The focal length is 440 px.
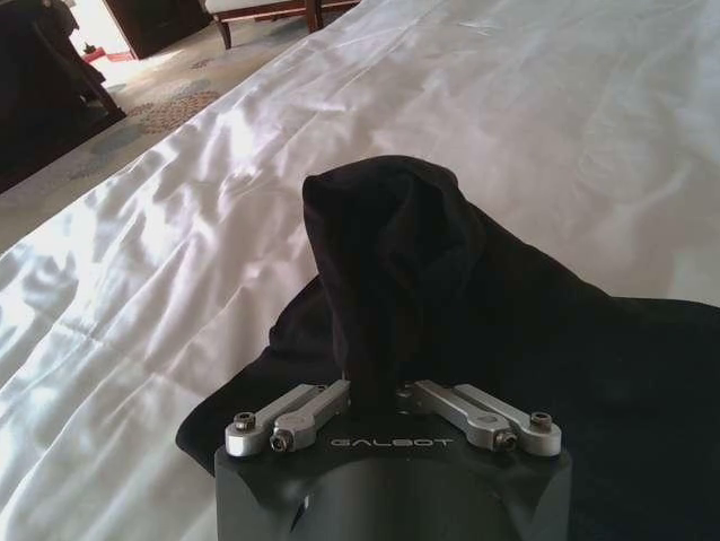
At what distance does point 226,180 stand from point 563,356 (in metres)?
0.408

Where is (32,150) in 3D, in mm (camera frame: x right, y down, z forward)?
(-2078, -760, 2751)

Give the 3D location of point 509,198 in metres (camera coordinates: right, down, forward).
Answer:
(0.128, -0.062, 0.380)

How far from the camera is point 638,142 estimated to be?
1.258 ft

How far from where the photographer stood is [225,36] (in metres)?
3.542

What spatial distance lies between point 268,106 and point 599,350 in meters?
0.541

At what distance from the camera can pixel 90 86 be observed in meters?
2.952

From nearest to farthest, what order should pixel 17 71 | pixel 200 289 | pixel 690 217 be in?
1. pixel 690 217
2. pixel 200 289
3. pixel 17 71

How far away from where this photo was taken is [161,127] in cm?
264.2

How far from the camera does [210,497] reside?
254mm

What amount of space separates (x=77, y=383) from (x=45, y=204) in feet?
8.215

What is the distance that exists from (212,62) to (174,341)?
3.604 metres

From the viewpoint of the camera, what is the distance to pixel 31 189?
2539mm

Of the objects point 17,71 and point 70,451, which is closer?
point 70,451

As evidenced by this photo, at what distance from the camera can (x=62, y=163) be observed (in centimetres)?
269.4

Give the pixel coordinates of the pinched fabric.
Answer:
(394,249)

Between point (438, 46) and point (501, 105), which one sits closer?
point (501, 105)

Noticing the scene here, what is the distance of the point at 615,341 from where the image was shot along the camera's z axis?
0.246 m
